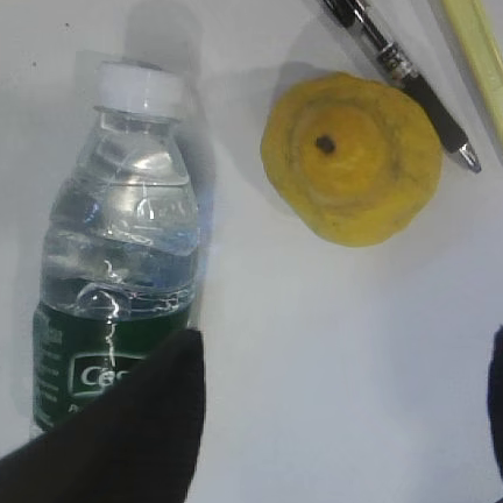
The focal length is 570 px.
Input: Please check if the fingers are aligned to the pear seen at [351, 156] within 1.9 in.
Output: yep
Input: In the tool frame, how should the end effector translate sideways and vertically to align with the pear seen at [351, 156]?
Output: right by 0.1 in; up by 1.0 in
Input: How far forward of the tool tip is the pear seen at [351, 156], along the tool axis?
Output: about 3.0 in
